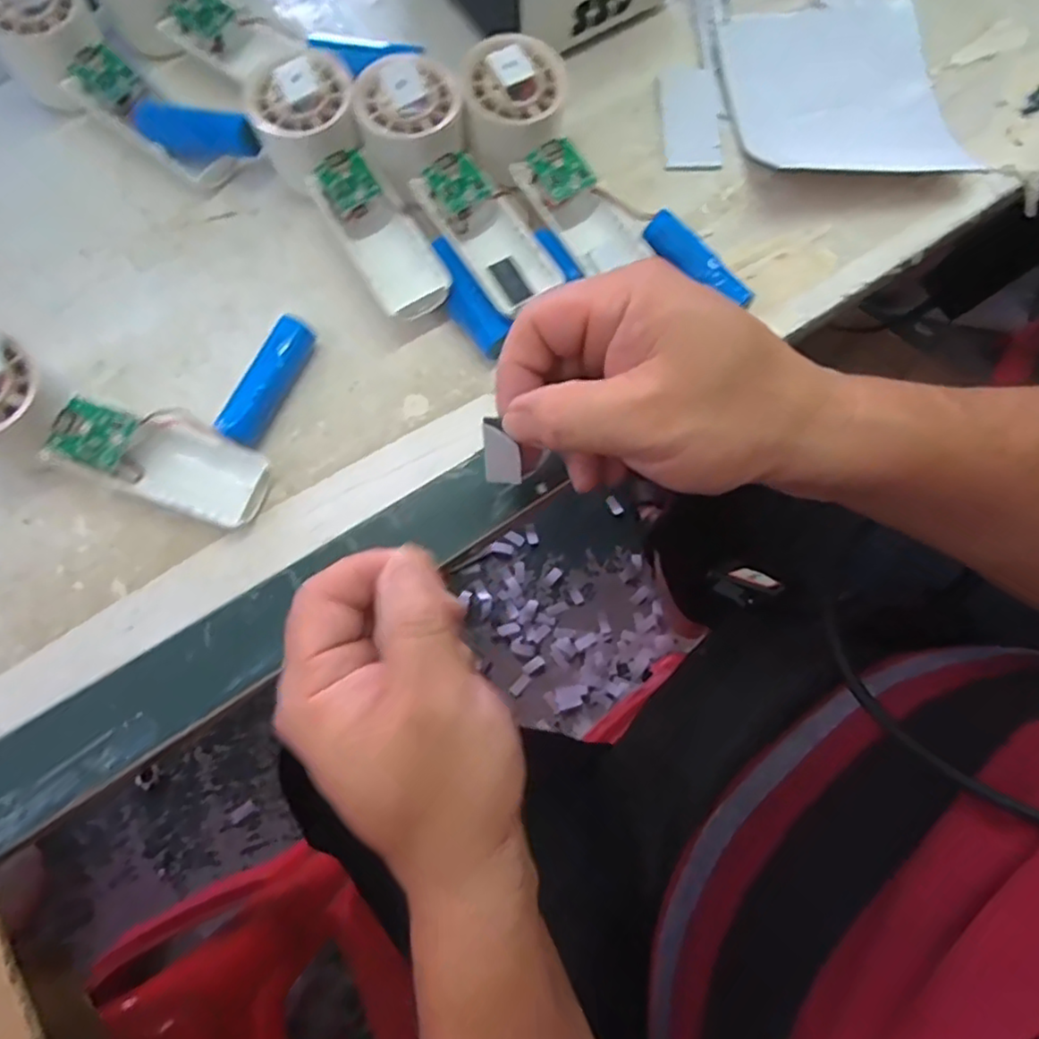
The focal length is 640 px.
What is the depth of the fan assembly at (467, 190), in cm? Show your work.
Endpoints: (375, 61), (514, 316)
True span: about 15.9 cm
Apparent span = sqrt((514 - 375)^2 + (316 - 61)^2) = 290 px
Distance = focal length * true span / apparent span = 640 * 15.9 / 290 = 35.1 cm
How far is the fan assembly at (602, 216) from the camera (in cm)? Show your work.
Endpoints: (519, 34), (741, 306)
True span: about 19.3 cm
Apparent span = sqrt((741 - 519)^2 + (306 - 34)^2) = 351 px
Distance = focal length * true span / apparent span = 640 * 19.3 / 351 = 35.2 cm
